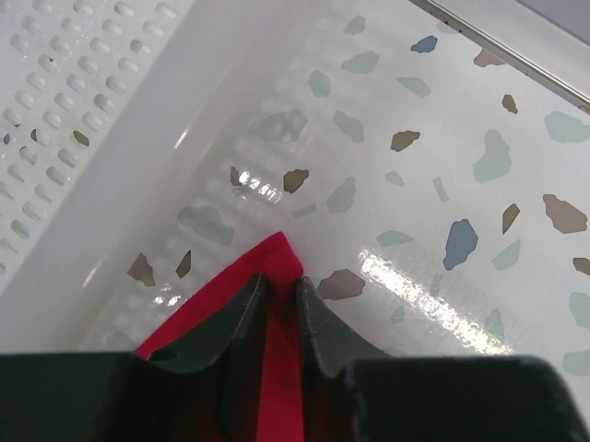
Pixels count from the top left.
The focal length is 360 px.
Point (x=492, y=237) has a depth from the camera of 0.148 m.
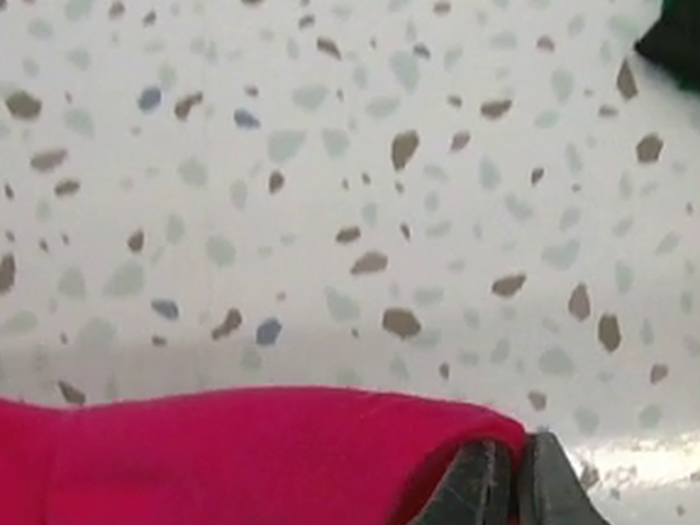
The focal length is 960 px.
Point (x=384, y=240) has a depth from the camera of 0.540 m.
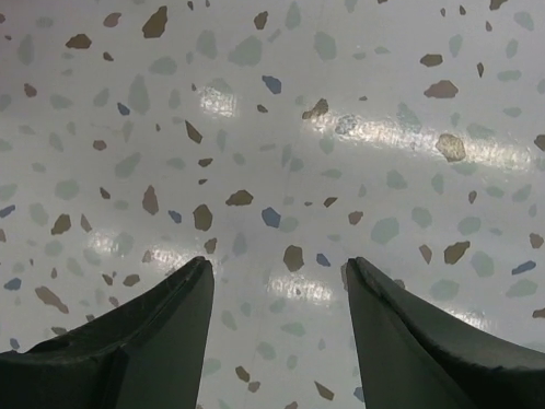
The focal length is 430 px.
Point (x=384, y=326) has a depth from the camera of 0.096 m.
